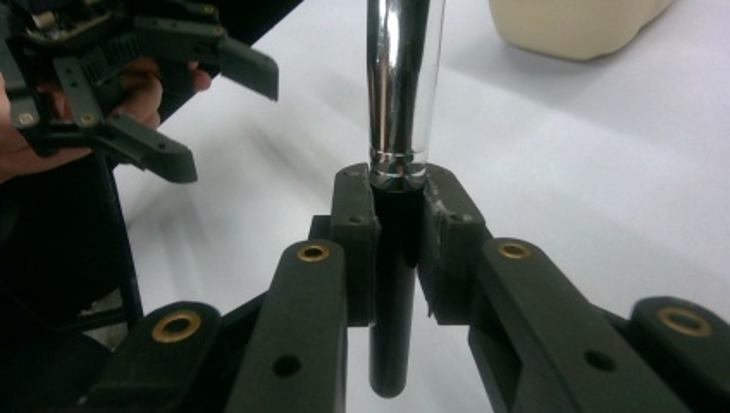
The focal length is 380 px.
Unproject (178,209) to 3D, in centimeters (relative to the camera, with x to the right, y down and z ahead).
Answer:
(-16.1, 0.3, 32.3)

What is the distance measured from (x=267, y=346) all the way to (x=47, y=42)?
0.211 m

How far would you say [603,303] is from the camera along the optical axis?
138mm

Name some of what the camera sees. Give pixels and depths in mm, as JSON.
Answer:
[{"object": "brush", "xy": [396, 129], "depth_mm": 88}]

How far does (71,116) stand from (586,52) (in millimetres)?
266

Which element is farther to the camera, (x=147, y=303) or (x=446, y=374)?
(x=147, y=303)

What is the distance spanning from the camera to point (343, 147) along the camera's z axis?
0.264 meters

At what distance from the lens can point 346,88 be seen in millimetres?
304

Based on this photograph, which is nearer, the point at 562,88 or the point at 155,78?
the point at 562,88

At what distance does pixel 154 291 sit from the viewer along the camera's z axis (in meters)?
0.275

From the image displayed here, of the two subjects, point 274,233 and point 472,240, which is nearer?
point 472,240

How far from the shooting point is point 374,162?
9.5 cm

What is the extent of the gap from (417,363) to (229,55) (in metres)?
0.194

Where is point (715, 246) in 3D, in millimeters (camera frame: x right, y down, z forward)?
(125, 14, 132)

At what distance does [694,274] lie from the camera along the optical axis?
130 mm

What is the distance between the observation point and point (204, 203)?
30.8 cm

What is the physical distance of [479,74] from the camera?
240mm

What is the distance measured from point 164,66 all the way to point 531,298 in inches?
9.80
